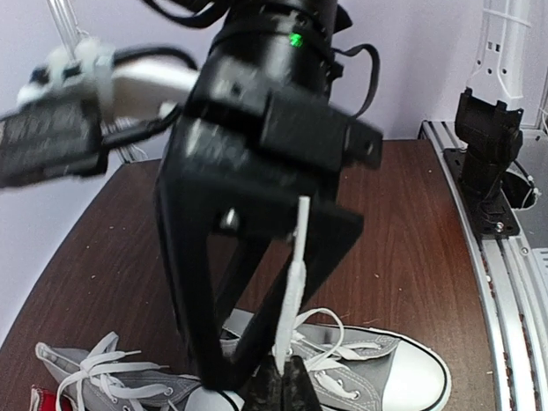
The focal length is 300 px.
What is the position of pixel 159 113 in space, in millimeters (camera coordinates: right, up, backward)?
(-42, 34, -101)

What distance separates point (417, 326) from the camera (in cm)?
25.9

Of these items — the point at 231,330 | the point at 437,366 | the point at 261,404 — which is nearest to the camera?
the point at 261,404

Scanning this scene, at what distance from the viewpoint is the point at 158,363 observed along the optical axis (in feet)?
0.937

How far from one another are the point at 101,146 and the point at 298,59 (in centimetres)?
7.9

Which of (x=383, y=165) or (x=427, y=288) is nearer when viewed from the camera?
(x=427, y=288)

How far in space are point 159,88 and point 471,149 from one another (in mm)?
388

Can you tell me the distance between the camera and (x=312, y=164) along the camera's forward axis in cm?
8.2

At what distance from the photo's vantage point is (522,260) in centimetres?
26.8

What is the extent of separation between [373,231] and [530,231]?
22.9cm

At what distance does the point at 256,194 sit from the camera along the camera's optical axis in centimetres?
7.8

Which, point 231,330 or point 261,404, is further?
point 231,330

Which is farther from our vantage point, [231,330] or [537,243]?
[537,243]

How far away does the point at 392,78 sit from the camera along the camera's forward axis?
19.75 inches

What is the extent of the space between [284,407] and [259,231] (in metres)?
0.050

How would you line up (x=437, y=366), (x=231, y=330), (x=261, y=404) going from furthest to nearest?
(x=231, y=330) > (x=437, y=366) > (x=261, y=404)

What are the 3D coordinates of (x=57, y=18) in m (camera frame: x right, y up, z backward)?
(-0.504, 0.442, -0.471)

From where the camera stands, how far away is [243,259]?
0.483 feet

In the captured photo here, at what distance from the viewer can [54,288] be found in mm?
407

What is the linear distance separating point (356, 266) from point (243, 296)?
13.7cm

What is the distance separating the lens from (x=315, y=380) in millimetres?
202

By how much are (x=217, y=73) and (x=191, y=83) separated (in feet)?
0.082

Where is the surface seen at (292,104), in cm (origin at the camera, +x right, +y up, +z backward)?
(0.5, 2.8, -7.8)
